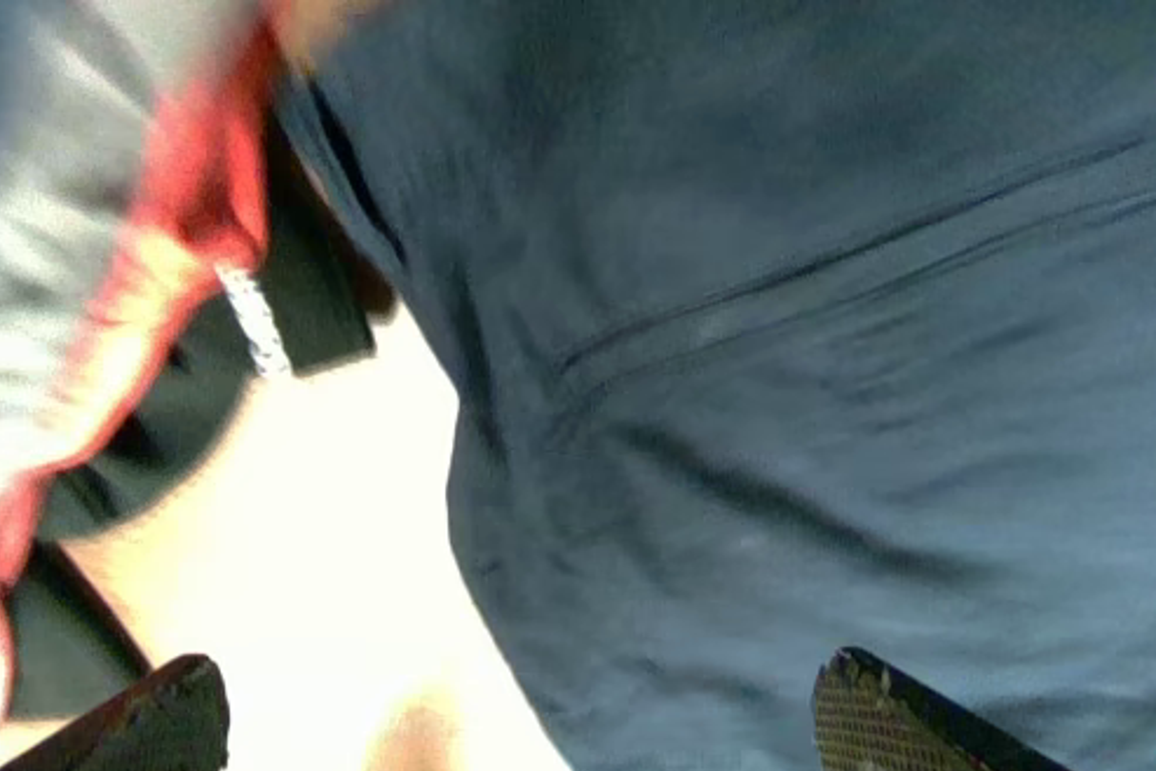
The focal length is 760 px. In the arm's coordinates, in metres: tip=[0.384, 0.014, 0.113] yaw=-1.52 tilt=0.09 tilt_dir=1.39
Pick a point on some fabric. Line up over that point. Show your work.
Fabric: pixel (821, 254)
Spot straight below the gripper: (559, 355)
Gap right in the image: about 0.064 m
Gap up in the image: about 0.031 m
Image right, in the arm's axes = (cos(yaw), sin(yaw)) = (cos(-1.52), sin(-1.52)) = (0.051, -0.999)
Image up, in the arm's axes = (-sin(yaw), cos(yaw)) = (0.999, 0.051)
Move = gap right * image right + gap up * image up = 0.064 * (0.051, -0.999) + 0.031 * (0.999, 0.051) = (0.034, -0.062) m
New position = tip + move = (0.384, 0.014) + (0.034, -0.062) = (0.418, -0.048) m
Length of the move = sqrt(0.034^2 + (-0.062)^2) = 0.071 m
Already lined up (within 0.02 m)? 0.071 >= 0.02, so no
